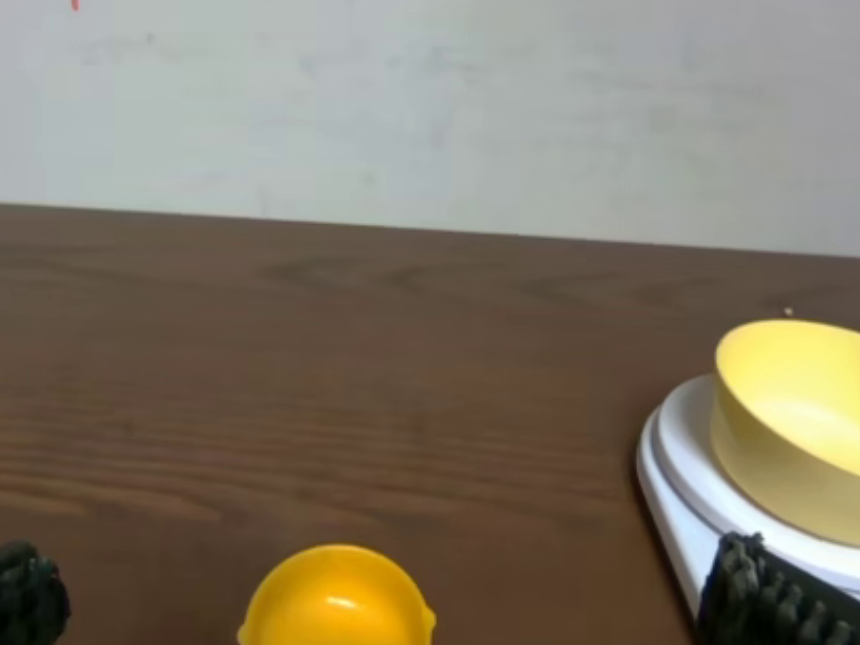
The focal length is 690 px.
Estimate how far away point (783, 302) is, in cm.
54.4
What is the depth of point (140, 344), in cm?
43.2
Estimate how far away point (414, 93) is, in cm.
56.1
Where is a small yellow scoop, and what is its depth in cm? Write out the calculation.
Location: (334, 635)
Endpoints: (239, 633), (431, 633)
Size in the image = 431 - 239 = 192 px
Real size: about 6.7 cm
Depth = focal length * real size / size in the image = 690 * 6.7 / 192 = 24.1 cm
